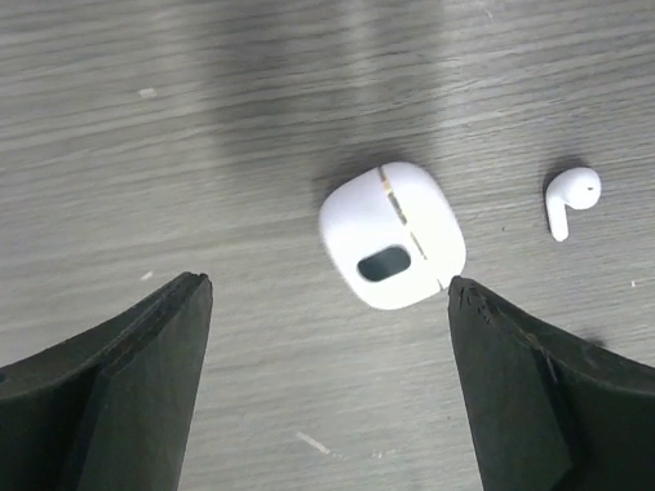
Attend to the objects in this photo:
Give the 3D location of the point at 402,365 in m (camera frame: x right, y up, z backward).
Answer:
(0.034, -0.055, -0.235)

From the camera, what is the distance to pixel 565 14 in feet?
0.505

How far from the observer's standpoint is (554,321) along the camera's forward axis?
0.226 m

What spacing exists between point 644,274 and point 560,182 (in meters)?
0.073

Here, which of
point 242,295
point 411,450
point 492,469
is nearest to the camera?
point 492,469

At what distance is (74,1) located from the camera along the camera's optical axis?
14.5 centimetres

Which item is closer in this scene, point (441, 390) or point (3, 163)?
point (3, 163)

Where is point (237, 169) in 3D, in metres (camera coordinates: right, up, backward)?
(-0.031, 0.026, -0.177)

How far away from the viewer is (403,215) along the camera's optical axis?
0.165 m

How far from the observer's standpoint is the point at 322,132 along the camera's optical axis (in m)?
0.171

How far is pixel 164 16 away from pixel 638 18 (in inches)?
5.86

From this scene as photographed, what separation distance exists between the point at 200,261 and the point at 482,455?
0.123 metres

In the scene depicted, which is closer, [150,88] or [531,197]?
[150,88]

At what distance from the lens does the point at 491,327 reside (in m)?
0.109

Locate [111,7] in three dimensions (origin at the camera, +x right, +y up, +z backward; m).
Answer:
(-0.063, 0.070, -0.146)

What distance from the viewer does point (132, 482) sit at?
96 mm

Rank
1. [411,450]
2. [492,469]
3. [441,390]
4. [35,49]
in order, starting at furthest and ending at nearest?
[411,450] → [441,390] → [35,49] → [492,469]

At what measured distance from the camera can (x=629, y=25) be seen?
156 mm

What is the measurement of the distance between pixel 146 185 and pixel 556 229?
15.3 centimetres

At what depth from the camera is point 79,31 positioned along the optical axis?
0.149 metres

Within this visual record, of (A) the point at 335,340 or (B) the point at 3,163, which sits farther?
(A) the point at 335,340

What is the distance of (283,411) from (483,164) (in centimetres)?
14.9

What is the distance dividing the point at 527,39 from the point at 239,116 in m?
0.097
